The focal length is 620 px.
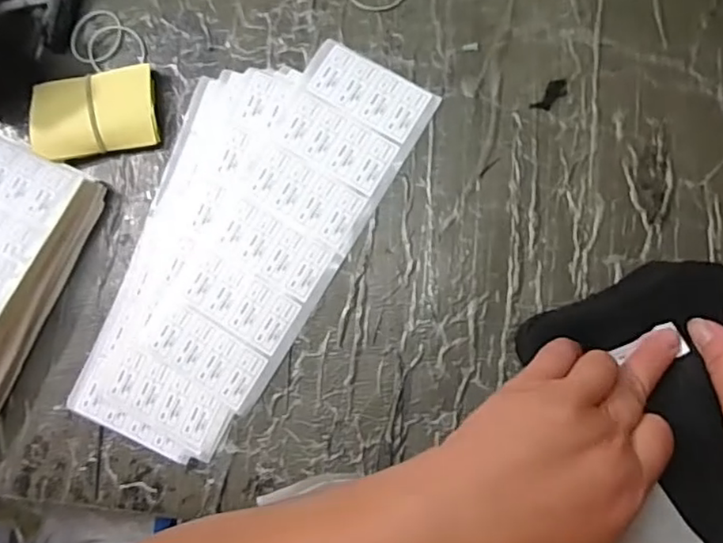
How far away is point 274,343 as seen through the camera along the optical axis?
418 millimetres

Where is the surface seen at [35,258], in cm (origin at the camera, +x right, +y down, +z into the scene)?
(-22.4, -0.9, 42.3)

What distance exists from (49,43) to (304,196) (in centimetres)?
23.7

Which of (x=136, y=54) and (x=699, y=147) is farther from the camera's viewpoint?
(x=136, y=54)

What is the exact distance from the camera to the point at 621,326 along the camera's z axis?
343mm

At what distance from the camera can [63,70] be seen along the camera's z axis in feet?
1.538

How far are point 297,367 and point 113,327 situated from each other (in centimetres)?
13.7

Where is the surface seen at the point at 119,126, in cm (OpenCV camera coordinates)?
(-17.4, -10.5, 44.4)

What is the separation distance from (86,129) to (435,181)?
0.831 ft

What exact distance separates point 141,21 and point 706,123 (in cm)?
40.8

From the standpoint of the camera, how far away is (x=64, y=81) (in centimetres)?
45.5

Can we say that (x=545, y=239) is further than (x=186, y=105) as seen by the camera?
No

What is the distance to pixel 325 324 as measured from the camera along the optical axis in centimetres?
41.8

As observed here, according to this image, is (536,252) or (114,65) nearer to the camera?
(536,252)

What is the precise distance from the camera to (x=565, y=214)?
404mm

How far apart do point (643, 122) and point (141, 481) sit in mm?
412

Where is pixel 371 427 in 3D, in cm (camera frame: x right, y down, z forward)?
(0.6, 10.2, 40.3)

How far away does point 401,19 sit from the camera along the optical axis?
43.9cm

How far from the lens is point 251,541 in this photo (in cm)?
29.6

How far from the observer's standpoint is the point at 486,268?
0.407 meters

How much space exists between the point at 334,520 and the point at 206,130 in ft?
0.942
